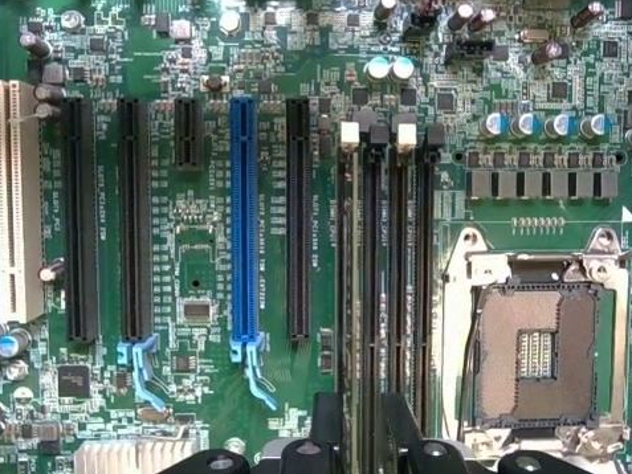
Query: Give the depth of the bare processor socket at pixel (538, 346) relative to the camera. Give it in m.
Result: Somewhere near 0.213 m.
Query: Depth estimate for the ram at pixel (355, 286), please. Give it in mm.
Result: The camera is 207 mm from the ram at pixel (355, 286).
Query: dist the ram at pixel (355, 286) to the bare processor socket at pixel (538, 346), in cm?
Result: Around 8.0 cm.
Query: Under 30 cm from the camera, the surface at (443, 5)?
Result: Yes
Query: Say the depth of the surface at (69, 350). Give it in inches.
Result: It's about 8.1 in away.
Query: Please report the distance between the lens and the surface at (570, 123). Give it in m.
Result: The surface at (570, 123) sits about 0.199 m away.
